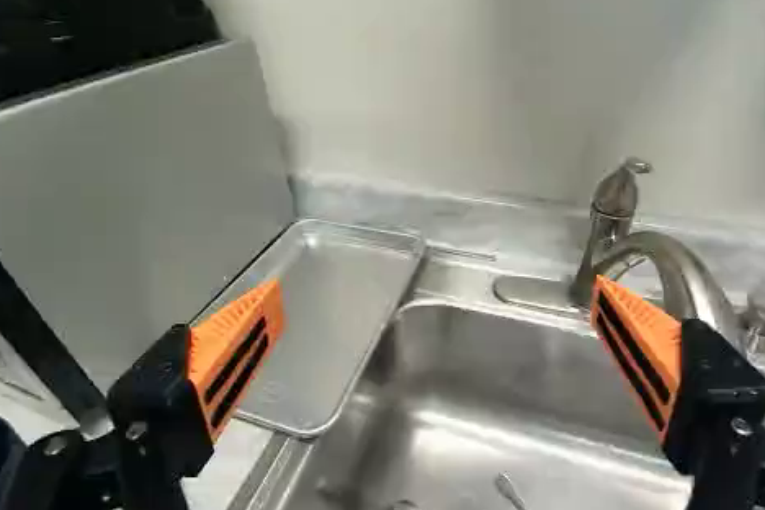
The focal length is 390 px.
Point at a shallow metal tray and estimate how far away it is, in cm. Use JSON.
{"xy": [345, 277], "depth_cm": 59.1}
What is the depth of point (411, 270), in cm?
58.4
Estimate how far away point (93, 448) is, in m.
0.103
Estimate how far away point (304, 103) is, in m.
0.627
